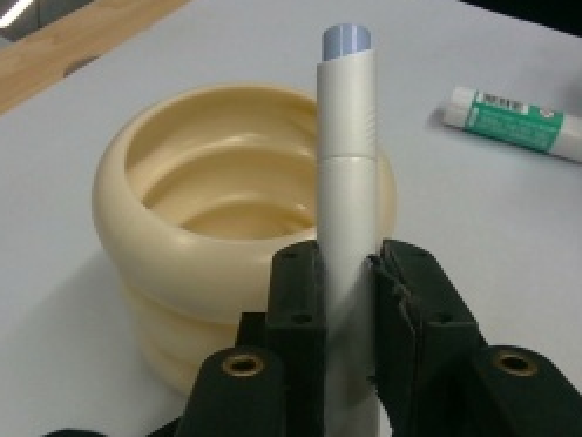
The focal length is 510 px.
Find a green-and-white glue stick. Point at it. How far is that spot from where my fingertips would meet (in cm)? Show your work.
Where the fingertips would meet: at (343, 303), depth ≈ 11.4 cm
Green-and-white glue stick: at (524, 123), depth ≈ 32.1 cm
Forward = object depth - fingertip depth = 32.1 - 11.4 = 20.7 cm
Right of the fingertips ≈ 13.2 cm
Down from the fingertips ≈ -10.0 cm
Distance = √(forward² + right² + down²) = √(20.7² + 13.2² + (-10.0)²) = 26.5 cm
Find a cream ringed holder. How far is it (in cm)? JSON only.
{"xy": [202, 207], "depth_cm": 23.4}
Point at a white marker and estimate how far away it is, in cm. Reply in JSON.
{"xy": [346, 163], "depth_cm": 9.2}
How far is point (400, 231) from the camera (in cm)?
28.5
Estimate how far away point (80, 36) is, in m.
0.429
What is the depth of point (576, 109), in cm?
37.1
